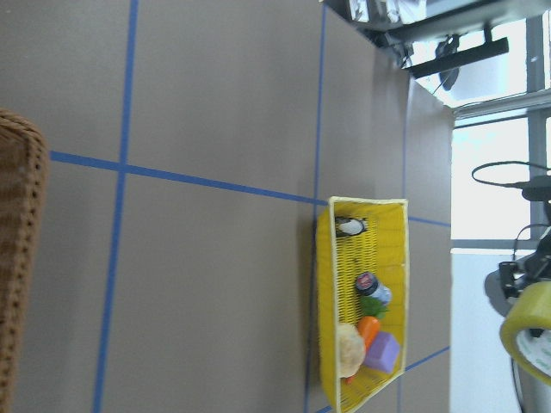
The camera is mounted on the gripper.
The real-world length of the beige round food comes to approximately 9.2 cm.
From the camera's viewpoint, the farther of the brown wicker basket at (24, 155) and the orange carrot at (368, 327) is the orange carrot.
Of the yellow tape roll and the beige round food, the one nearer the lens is the yellow tape roll.
